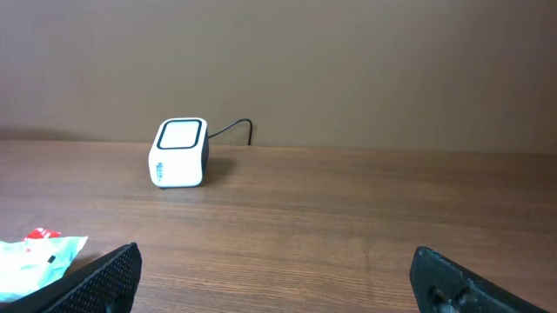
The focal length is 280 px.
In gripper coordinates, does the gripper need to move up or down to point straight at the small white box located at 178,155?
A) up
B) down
B)
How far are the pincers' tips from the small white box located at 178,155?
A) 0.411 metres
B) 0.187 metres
A)
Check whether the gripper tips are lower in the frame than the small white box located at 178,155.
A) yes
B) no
A)
